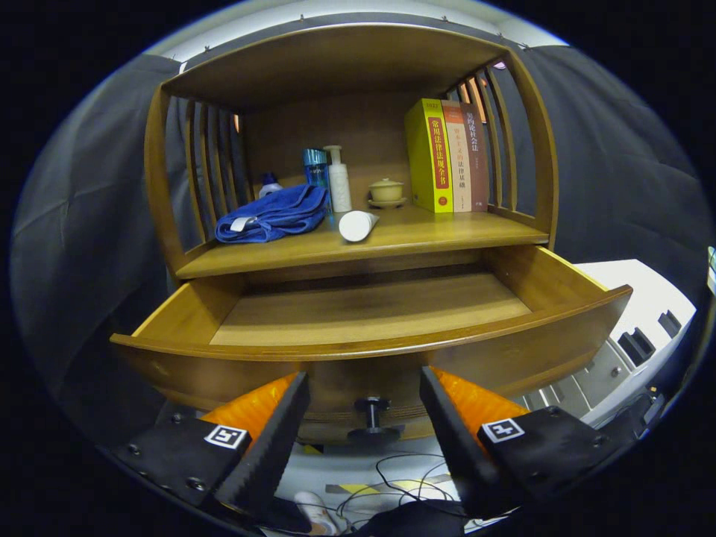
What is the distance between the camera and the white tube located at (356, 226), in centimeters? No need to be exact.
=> 30 cm
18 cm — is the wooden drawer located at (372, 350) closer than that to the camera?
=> yes
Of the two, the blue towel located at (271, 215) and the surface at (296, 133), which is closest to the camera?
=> the blue towel located at (271, 215)
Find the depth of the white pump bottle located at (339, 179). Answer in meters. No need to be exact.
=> 0.55 m
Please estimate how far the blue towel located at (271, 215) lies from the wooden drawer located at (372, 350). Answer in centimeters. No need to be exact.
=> 33 cm
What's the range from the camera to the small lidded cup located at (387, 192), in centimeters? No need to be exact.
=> 53 cm
